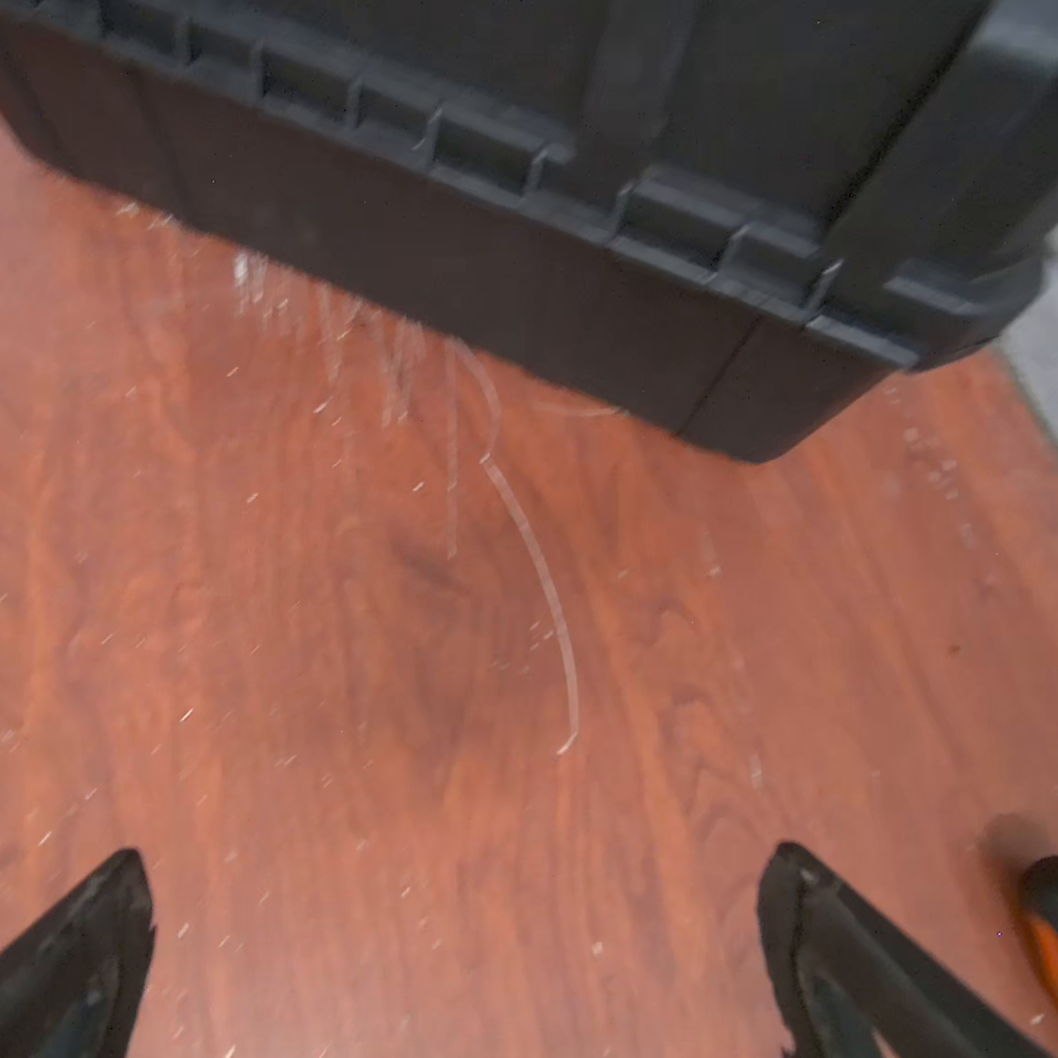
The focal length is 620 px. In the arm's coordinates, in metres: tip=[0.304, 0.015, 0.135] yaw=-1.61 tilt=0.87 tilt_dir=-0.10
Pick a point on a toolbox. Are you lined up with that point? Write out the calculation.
Toolbox: at (724, 206)
Where the gripper would land if it went straight down: (441, 847)
Error right in the picture ≈ 0.069 m
Error up in the picture ≈ 0.151 m
Picture right, in the arm's axes = (cos(yaw), sin(yaw)) = (cos(-1.61), sin(-1.61)) = (-0.039, -0.999)
Picture up, in the arm's axes = (-sin(yaw), cos(yaw)) = (0.999, -0.039)
Move = error right · picture right + error up · picture up = 0.069 · (-0.039, -0.999) + 0.151 · (0.999, -0.039) = (0.148, -0.075) m
Goal = tip + move = (0.304, 0.015) + (0.148, -0.075) = (0.452, -0.060) m
Length of the move = √(0.148² + (-0.075)²) = 0.166 m
Lined up (within 0.02 m)? 0.166 ≥ 0.02, so no
